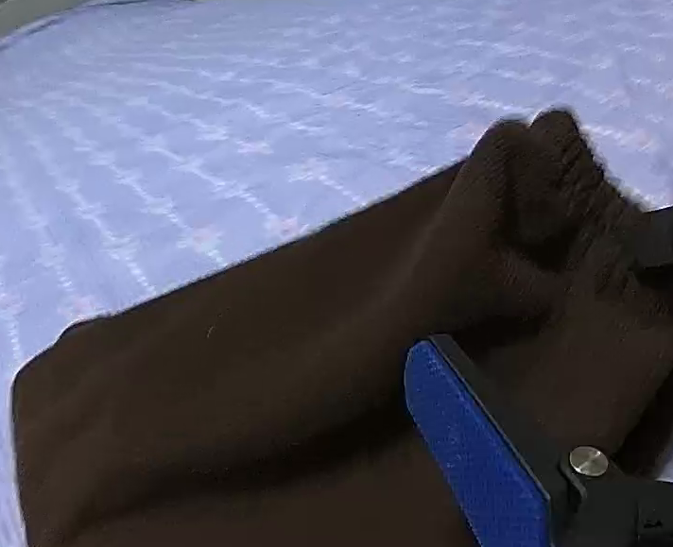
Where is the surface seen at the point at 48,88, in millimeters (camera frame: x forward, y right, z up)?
(1081, -609, 394)

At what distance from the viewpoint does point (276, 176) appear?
461 millimetres

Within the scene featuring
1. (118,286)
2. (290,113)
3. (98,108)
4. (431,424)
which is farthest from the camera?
(98,108)

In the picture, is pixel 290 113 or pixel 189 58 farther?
pixel 189 58

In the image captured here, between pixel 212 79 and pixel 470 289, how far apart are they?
25.46 inches

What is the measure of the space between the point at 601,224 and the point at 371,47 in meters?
0.510

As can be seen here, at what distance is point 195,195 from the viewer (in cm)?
47.3

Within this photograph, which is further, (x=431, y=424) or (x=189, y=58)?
(x=189, y=58)

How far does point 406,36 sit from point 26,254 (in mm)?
487

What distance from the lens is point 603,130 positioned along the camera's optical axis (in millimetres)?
379

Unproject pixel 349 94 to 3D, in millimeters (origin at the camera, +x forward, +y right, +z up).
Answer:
(552, 17, 173)

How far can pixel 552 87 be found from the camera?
444 millimetres

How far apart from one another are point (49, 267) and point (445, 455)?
415mm

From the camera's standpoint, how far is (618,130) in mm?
375

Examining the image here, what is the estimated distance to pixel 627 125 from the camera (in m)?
0.377

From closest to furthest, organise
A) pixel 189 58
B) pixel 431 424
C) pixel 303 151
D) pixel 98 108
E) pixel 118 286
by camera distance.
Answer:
pixel 431 424
pixel 118 286
pixel 303 151
pixel 98 108
pixel 189 58

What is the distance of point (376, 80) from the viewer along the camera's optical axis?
1.838 feet

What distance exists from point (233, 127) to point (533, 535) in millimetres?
541

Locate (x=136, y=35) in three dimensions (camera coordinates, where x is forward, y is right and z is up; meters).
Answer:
(1.276, -0.478, 0.587)

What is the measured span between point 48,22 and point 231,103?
1236 millimetres

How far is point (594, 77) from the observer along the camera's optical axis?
17.23 inches

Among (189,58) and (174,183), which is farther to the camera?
(189,58)

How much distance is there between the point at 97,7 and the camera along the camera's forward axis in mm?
1542
